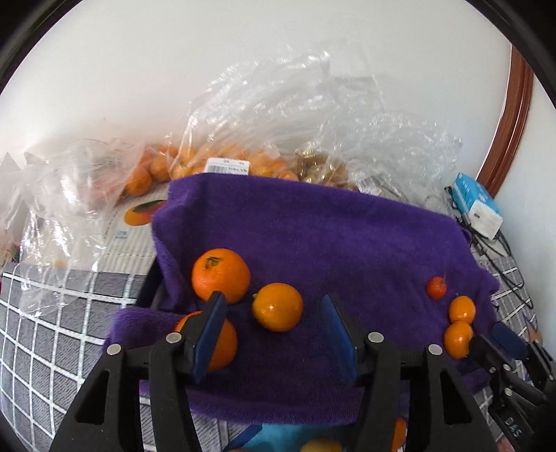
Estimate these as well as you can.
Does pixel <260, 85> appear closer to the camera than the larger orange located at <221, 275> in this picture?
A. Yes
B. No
B
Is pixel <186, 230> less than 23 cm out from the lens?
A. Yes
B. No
A
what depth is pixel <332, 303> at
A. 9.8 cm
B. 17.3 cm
A
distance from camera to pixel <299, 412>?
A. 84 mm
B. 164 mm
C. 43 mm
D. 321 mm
A
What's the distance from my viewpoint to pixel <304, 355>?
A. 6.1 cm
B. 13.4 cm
B
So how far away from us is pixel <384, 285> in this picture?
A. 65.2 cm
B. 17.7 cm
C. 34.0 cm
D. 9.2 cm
B
